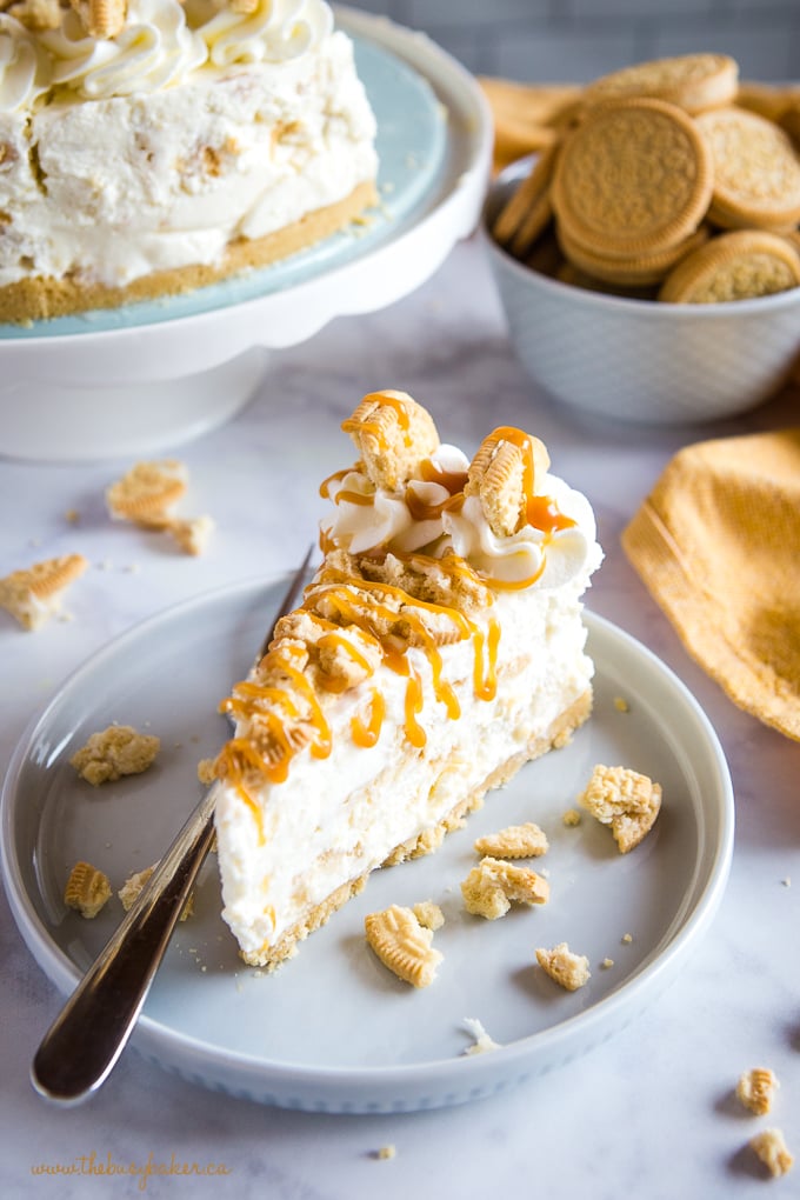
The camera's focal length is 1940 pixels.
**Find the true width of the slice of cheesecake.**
To fit around the slice of cheesecake, the fingers should spread 0.064 m.

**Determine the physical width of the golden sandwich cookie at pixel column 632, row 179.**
Side to side, the width of the golden sandwich cookie at pixel column 632, row 179 is about 0.044 m.

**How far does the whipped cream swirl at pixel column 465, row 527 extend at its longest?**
The object referred to as the whipped cream swirl at pixel column 465, row 527 is roughly 0.061 m long.

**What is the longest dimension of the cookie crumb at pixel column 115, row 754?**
The longest measurement of the cookie crumb at pixel column 115, row 754 is around 0.022 m.

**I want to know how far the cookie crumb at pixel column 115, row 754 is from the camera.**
The estimated depth of the cookie crumb at pixel column 115, row 754 from the camera is 0.447 m.

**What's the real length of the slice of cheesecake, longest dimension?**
At full length, the slice of cheesecake measures close to 0.132 m.

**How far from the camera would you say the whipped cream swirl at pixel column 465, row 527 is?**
Seen from the camera, the whipped cream swirl at pixel column 465, row 527 lies at a depth of 0.433 m.

